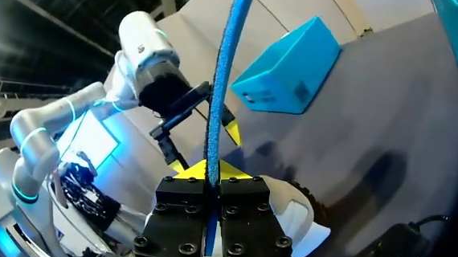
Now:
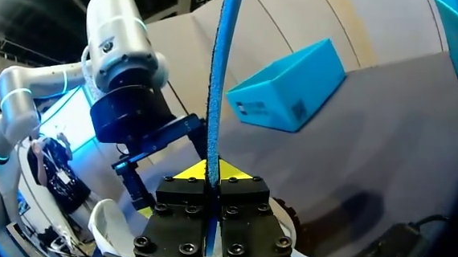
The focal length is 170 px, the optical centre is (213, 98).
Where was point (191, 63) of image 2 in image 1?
[190, 60]
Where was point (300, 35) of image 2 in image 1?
[292, 14]
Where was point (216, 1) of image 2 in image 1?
out of view
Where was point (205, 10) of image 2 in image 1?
[191, 5]
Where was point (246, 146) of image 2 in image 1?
[259, 133]
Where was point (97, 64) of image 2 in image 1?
moved
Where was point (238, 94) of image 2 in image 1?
[242, 85]
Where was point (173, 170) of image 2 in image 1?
hidden
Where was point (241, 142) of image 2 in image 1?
[254, 130]
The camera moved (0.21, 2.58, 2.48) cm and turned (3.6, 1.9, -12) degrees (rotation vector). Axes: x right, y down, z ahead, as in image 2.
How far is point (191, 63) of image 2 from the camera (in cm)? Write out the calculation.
Match in image 1: (190, 60)
Lens distortion: small
With the camera's turn undone = (190, 60) rotated by (-3.6, -1.9, 12) degrees = (192, 66)
Parallax in y = 66 - 63 = 3 px, too small to triangulate
Depth by eye ≈ 176.5 cm
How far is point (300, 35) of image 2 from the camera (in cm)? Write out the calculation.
Match in image 1: (292, 14)
Lens distortion: too large to triangulate
Depth by eye ≈ 175.3 cm
